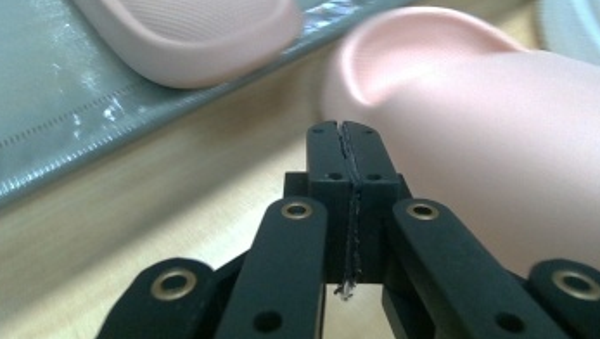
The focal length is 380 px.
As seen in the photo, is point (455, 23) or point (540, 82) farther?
point (455, 23)

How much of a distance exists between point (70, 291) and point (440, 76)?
15.0cm

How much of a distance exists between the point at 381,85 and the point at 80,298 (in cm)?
14.0

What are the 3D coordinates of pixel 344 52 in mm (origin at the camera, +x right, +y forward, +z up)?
(19, 151, 48)

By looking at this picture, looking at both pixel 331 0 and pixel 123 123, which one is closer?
pixel 123 123

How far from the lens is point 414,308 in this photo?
0.07m

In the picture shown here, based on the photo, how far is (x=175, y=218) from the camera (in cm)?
15.4

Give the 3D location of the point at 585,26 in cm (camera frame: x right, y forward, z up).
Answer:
(14.9, 18.6, 7.4)

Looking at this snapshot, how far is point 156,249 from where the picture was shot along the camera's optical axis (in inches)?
5.81

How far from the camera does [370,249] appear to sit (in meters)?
0.09

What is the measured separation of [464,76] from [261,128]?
9.3 cm

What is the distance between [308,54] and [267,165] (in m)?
0.07

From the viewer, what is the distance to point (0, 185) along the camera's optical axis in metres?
0.15

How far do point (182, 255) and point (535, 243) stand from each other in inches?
4.70

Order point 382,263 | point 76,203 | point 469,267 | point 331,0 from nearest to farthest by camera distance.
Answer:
point 469,267
point 382,263
point 76,203
point 331,0

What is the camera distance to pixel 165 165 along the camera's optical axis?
16.6 centimetres

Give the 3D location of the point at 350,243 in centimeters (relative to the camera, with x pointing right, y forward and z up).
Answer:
(1.2, 8.6, -1.7)

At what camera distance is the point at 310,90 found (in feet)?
0.62

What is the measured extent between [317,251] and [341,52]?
109mm

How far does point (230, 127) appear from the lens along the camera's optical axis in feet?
0.58

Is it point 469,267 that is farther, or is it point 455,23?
point 455,23

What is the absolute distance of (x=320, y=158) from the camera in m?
0.09

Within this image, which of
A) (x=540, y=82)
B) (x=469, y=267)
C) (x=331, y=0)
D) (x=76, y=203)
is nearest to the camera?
(x=469, y=267)
